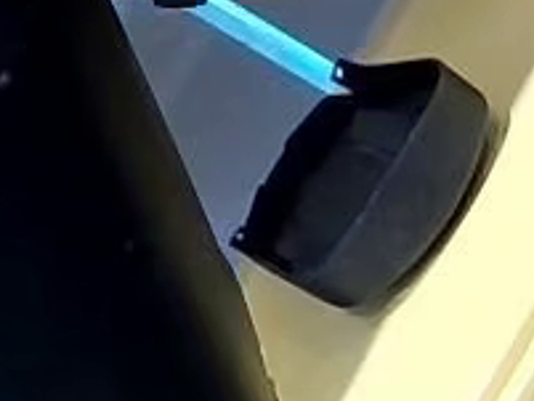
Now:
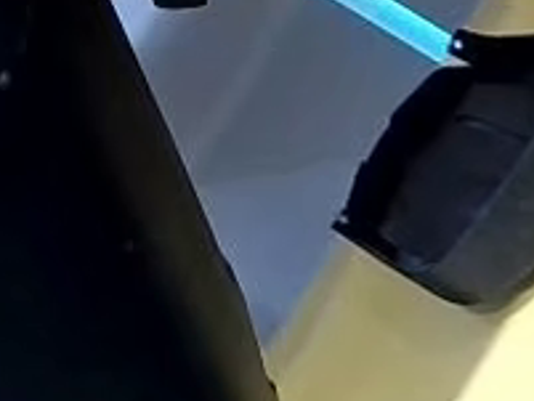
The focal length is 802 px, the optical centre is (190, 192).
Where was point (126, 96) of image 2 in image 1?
on the gripper
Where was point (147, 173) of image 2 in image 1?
on the gripper
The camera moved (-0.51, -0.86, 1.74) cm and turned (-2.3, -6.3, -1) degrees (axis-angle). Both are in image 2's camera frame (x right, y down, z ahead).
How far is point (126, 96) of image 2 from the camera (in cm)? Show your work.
Match in image 1: it moves with the camera, so can't triangulate
Depth ≈ 6.0 cm
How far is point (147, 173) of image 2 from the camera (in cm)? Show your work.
Match in image 1: it moves with the camera, so can't triangulate
Depth ≈ 6.2 cm
